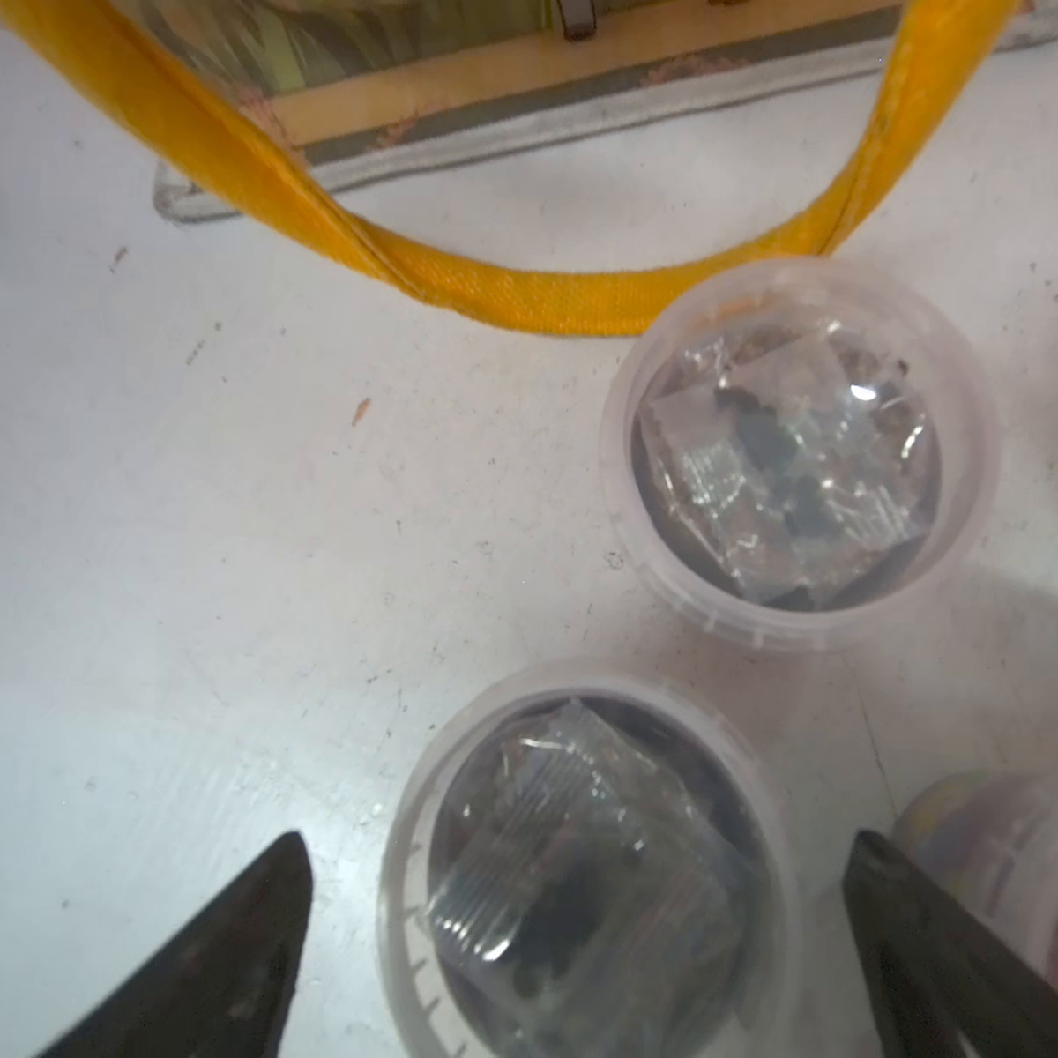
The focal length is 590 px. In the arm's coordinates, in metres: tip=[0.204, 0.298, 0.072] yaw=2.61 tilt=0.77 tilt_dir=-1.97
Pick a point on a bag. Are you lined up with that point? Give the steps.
Bag: at (526, 306)
Spot straight below the gripper: (611, 814)
Gap right in the picture ≈ -0.024 m
Gap up in the picture ≈ 0.139 m
Picture right, in the arm's axes = (cos(yaw), sin(yaw)) = (cos(2.61), sin(2.61)) = (-0.862, 0.507)
Picture up, in the arm's axes = (-sin(yaw), cos(yaw)) = (-0.507, -0.862)
Move = gap right × picture right + gap up × picture up = -0.024 × (-0.862, 0.507) + 0.139 × (-0.507, -0.862) = (-0.050, -0.132) m
Target = tip + move = (0.204, 0.298) + (-0.050, -0.132) = (0.154, 0.166) m
Distance to move = √((-0.050)² + (-0.132)²) = 0.141 m
Lined up (within 0.02 m)? 0.141 ≥ 0.02, so no
